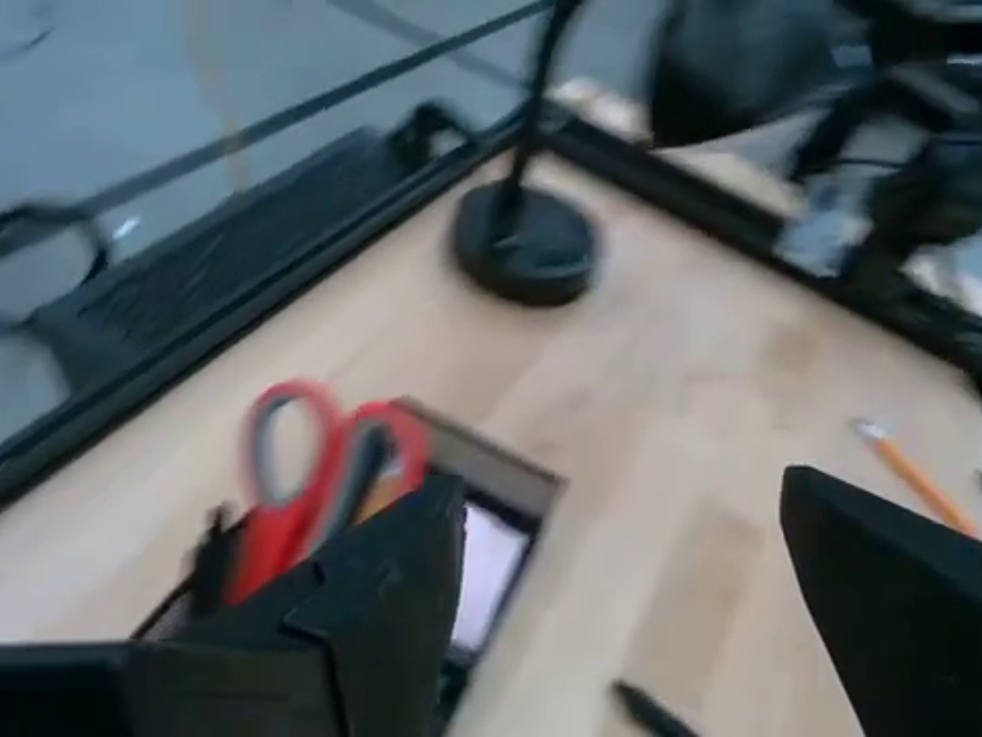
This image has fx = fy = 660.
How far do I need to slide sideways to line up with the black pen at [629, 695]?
About 2.4 cm to the right, I think.
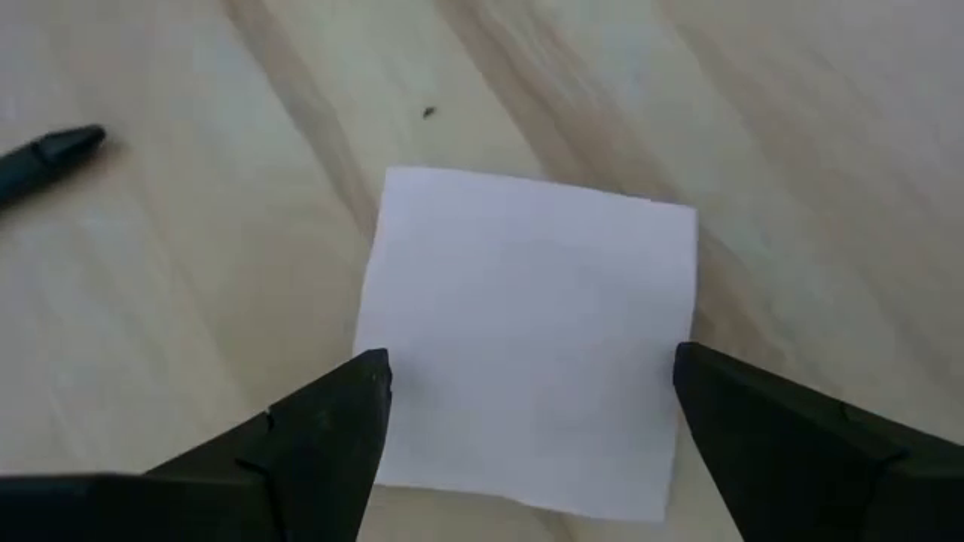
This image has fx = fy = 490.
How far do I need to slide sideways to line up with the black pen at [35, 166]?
About 12.5 cm to the left, I think.
